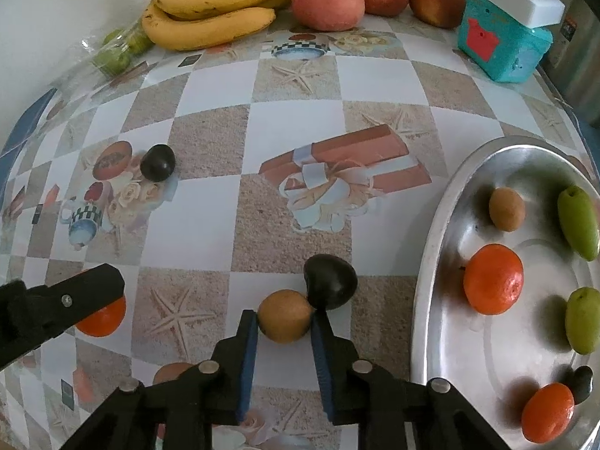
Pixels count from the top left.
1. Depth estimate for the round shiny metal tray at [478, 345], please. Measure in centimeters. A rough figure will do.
The depth is 11 cm.
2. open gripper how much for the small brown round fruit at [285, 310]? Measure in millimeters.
I'd estimate 25 mm.
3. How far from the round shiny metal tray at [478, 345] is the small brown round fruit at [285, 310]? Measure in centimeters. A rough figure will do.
approx 11 cm
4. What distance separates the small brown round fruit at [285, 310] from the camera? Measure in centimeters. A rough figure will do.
Close to 11 cm.
